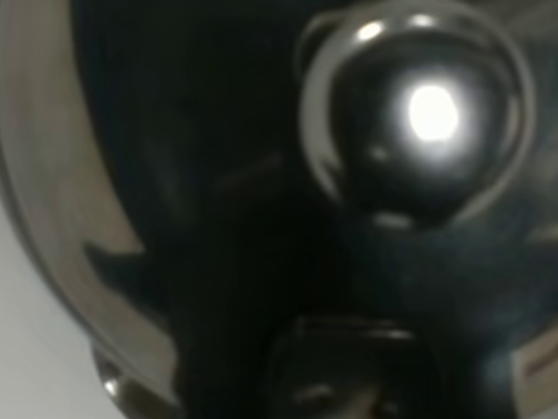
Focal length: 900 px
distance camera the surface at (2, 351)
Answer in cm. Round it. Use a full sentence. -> The z-distance from the camera to the surface at (2, 351) is 35 centimetres.
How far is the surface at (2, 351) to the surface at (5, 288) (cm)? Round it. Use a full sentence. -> The vector from the surface at (2, 351) to the surface at (5, 288) has a length of 3 centimetres.
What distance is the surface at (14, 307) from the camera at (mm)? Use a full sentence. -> In camera coordinates, the surface at (14, 307) has a depth of 339 millimetres.
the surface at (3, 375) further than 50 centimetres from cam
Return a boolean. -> false
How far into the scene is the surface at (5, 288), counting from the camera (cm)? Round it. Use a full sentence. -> In camera coordinates, the surface at (5, 288) has a depth of 34 centimetres.
